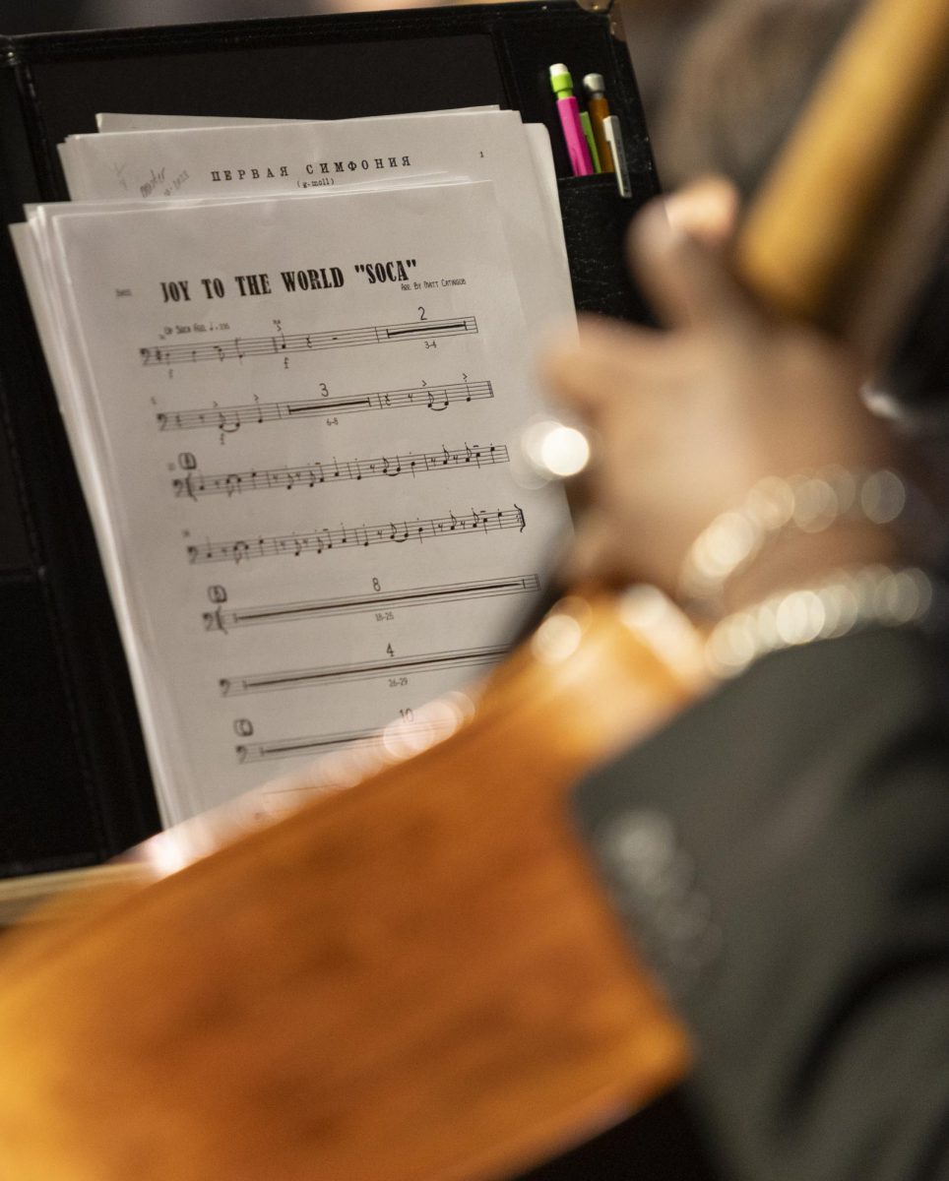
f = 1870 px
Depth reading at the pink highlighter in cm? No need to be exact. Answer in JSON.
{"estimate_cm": 87}

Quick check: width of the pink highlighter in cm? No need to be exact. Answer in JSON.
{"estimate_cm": 1}

